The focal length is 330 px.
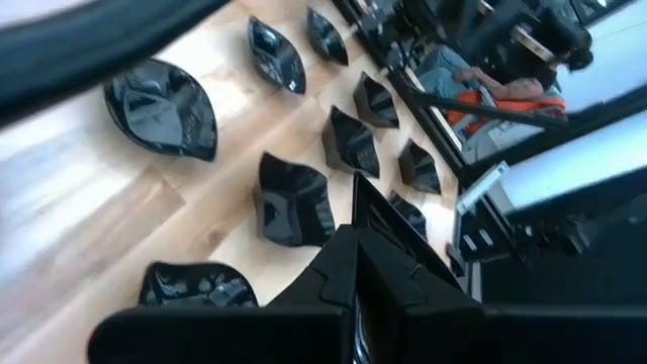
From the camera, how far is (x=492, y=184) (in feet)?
2.33

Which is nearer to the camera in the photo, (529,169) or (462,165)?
(462,165)

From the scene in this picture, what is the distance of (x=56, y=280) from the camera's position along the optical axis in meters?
0.19

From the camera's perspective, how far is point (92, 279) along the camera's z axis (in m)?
0.20

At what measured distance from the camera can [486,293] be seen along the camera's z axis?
2.21 metres

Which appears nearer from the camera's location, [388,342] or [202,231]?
[388,342]

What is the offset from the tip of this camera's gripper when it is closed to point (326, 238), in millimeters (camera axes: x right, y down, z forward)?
(-10, 32, 210)

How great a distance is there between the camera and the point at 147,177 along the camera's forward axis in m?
0.25

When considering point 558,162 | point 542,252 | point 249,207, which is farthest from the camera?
point 558,162

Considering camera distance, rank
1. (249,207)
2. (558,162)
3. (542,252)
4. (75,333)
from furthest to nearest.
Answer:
(558,162), (542,252), (249,207), (75,333)

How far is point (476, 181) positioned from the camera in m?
0.74

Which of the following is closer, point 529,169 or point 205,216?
point 205,216

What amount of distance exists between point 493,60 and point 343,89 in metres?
0.23

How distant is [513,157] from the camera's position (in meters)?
0.70

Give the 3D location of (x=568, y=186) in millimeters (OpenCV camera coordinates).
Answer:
(2216, 12, 2959)

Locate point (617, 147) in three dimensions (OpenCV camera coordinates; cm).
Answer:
(257.6, -33.6, 286.4)

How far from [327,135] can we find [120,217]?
0.27 metres

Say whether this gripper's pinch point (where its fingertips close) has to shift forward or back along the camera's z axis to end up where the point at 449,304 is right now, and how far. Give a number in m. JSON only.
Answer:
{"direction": "back", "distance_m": 0.051}

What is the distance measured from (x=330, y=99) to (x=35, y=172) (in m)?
0.37

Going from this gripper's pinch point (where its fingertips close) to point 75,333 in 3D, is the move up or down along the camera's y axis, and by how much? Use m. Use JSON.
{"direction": "down", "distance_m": 0.066}

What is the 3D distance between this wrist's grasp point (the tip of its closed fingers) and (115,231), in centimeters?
19.1

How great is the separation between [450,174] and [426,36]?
0.30 m

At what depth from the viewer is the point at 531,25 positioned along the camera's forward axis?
1.143 ft

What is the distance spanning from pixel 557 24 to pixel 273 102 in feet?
1.05

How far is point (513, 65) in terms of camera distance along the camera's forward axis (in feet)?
1.24

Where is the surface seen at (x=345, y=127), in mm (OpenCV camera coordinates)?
(26, -76, 437)

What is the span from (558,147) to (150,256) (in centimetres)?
73.1
